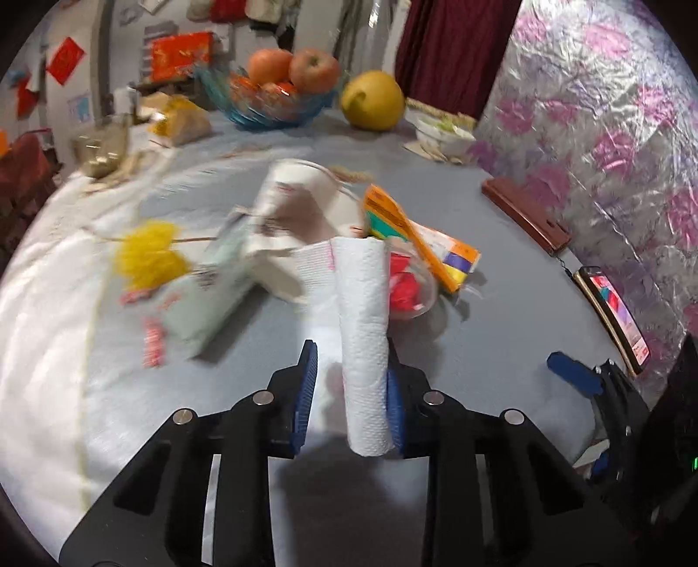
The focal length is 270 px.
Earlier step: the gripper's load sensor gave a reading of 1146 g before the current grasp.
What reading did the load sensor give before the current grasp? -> The load sensor gave a reading of 1146 g.
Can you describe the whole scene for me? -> A gripper is working over a round table with a grey and white covering, with various small items and packages near the middle. Fruit in a blue bowl and a large yellow fruit sit toward the back, and a phone lies at the right. Shiny floral fabric and a dark red curtain are visible behind the table.
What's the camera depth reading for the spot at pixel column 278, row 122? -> around 38.3 cm
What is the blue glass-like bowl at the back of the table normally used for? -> It is normally used for holding and serving fruit or other food.
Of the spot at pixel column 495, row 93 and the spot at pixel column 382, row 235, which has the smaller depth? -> the spot at pixel column 382, row 235
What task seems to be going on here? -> Picking up a folded white cloth or tissue.
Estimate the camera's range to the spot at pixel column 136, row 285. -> around 11.6 cm
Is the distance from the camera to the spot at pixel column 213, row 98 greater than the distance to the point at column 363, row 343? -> yes
